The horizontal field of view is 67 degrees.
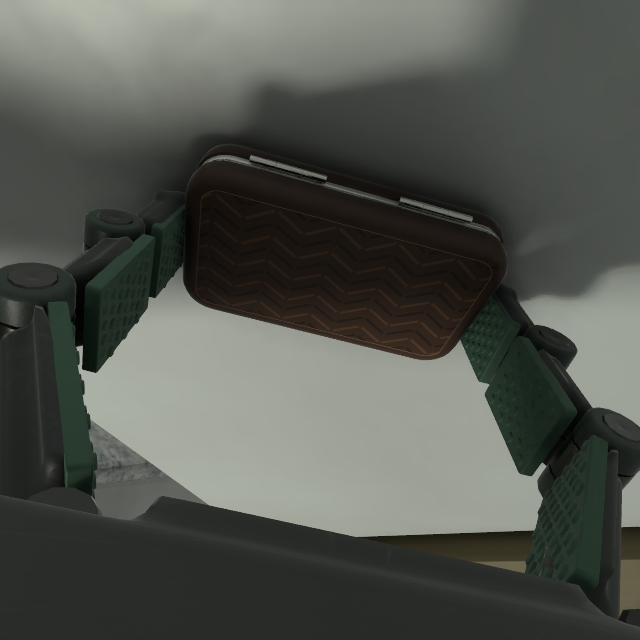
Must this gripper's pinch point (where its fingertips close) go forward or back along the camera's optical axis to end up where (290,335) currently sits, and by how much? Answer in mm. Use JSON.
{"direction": "forward", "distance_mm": 59}

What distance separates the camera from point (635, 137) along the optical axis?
0.469 ft

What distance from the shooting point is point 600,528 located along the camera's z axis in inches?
3.36

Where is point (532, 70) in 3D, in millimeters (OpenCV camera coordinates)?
(59, -69, 133)

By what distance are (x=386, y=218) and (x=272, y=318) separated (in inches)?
2.39

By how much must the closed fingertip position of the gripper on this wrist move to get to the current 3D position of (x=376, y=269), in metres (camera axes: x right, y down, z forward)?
(0.014, -0.004, -0.010)

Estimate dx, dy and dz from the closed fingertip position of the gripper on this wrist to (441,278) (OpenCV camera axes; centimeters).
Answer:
(3.5, -0.1, -1.1)

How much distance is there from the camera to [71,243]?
20.2 cm

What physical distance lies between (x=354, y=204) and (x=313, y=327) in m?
0.055

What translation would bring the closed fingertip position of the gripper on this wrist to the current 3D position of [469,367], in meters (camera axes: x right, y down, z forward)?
(0.066, 0.036, 0.060)

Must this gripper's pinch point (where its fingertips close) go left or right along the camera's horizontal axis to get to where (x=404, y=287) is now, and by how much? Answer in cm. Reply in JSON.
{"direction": "right", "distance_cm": 2.4}

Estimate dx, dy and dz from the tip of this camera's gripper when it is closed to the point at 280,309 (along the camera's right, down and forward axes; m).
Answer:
(-0.020, 0.009, 0.009)

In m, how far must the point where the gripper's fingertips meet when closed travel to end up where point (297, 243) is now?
0.022

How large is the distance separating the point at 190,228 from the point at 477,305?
0.100m

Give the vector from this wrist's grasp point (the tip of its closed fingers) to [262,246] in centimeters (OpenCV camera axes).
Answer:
(-2.4, -1.1, -1.2)

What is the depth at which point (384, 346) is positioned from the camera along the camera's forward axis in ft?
0.615

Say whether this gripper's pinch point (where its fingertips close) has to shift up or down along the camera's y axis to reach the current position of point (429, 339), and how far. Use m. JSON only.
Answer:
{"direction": "down", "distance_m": 0.020}

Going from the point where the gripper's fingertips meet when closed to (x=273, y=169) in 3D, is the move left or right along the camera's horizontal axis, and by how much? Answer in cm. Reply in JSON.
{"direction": "left", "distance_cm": 1.9}

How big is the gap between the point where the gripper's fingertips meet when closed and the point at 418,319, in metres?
0.034

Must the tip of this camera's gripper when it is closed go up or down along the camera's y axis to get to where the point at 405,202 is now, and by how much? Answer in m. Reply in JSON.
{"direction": "up", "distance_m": 0.024}
